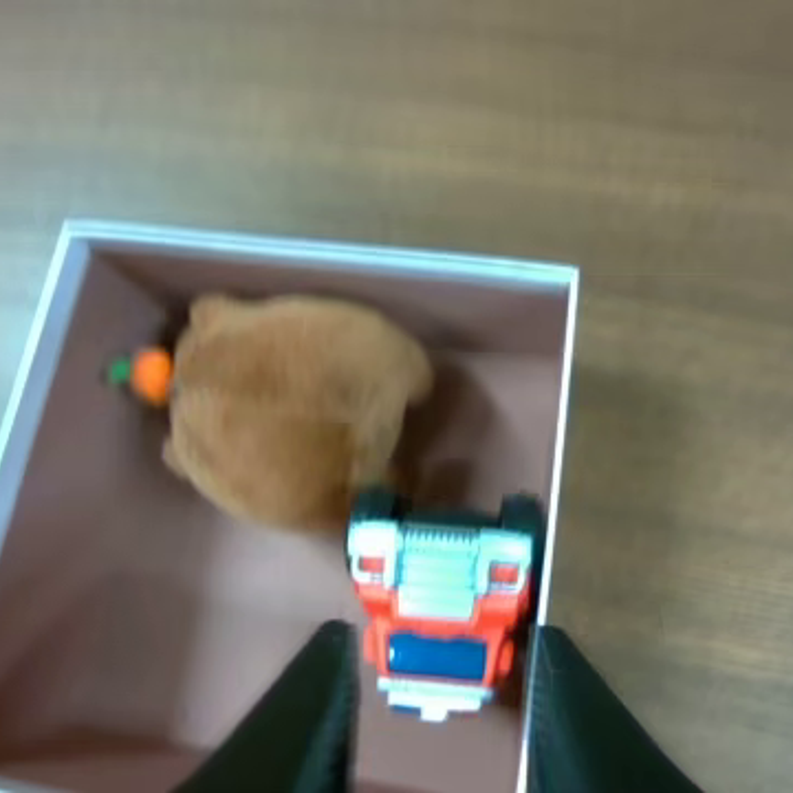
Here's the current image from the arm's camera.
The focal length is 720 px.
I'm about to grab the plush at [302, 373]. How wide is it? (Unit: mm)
88 mm.
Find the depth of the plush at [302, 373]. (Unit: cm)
26.3 cm.
